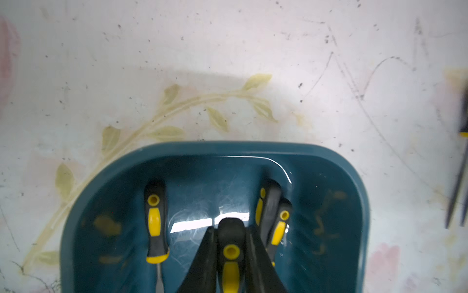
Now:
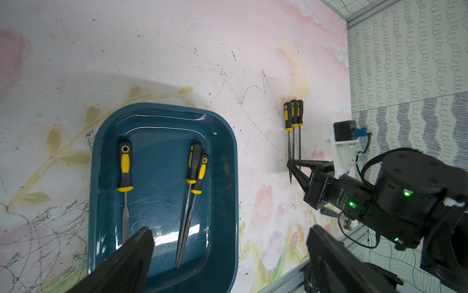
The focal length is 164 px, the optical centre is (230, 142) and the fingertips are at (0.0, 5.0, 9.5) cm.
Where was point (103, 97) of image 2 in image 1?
[124, 109]
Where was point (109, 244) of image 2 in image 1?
out of view
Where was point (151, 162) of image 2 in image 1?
[195, 212]
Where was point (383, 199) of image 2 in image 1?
out of view
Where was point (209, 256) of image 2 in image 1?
out of view
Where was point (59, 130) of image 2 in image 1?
[69, 167]
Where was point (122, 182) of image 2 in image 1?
[152, 249]
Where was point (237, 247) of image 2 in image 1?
out of view
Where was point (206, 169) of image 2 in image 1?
[286, 228]
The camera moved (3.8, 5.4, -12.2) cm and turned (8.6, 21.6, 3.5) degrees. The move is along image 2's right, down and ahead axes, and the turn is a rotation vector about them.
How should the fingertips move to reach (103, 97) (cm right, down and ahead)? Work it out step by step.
Same point in image 1: (124, 109)
Lens distortion: small
Corrected for the turn = (124, 109) rotated by (-8.6, -21.6, -3.5) degrees = (3, 137)
Disparity in x = 3 - 103 = -100 px
Pixels from centre = 3 - 230 = -227 px
Depth = (focal length × move right - pixels from centre × move ahead) / disparity = (164 × 3.8 - (-227) × (-12.2)) / (-100) = (623.2 - 2769.4) / (-100) = -2146.2 / (-100) = 21.5 cm
Right of the camera ≈ -16.7 cm
Down from the camera ≈ -5.6 cm
Offset = (right, down, depth) - fingertips = (-16.7, -5.6, 21.5) - (0.0, 5.0, 9.5) = (-16.7, -10.6, 12.0) cm
If I closed now, would that point be between the fingertips? no
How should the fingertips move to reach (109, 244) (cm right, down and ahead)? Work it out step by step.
Same point in image 1: out of view, so can't triangulate
Estimated depth ≈ 20.3 cm
Right of the camera ≈ -15.0 cm
Down from the camera ≈ 11.7 cm
Offset = (right, down, depth) - fingertips = (-15.0, 11.7, 20.3) - (0.0, 5.0, 9.5) = (-15.0, 6.7, 10.8) cm
If I closed now, would that point be between the fingertips? no
